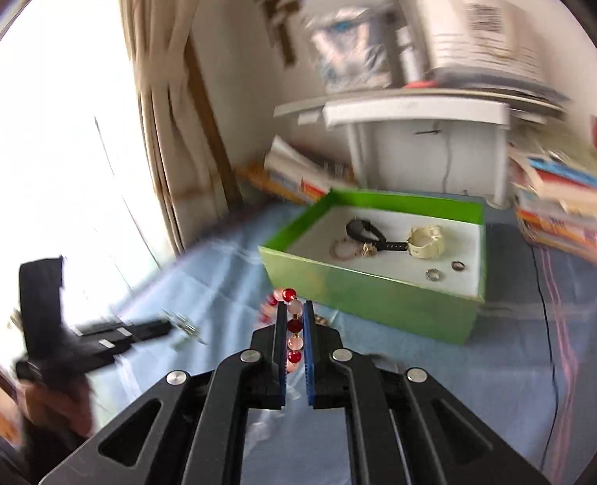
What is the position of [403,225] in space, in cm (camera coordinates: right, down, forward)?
(17.7, -2.9, 37.9)

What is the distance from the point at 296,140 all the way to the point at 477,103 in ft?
1.78

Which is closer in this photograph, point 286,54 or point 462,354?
point 462,354

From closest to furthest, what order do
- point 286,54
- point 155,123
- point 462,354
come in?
1. point 462,354
2. point 155,123
3. point 286,54

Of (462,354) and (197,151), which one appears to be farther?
(197,151)

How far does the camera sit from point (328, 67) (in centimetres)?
37.3

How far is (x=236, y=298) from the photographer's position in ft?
1.18

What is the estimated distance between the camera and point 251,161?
2.108ft

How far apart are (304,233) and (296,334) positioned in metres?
0.29

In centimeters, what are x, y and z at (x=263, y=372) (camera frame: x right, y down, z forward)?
(-1.2, 4.4, 7.2)

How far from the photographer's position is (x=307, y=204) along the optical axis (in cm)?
57.9

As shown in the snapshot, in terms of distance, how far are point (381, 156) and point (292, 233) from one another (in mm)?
363

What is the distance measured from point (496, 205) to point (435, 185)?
6.95 inches

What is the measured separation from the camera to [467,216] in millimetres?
312

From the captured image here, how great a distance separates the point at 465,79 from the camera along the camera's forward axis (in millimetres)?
216

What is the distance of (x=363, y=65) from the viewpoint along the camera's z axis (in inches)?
13.38

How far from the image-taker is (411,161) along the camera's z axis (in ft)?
1.76

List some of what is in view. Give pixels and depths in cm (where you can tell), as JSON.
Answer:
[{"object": "red-and-pink bead bracelet", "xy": [294, 326]}, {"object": "green box", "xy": [370, 291], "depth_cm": 24.2}]
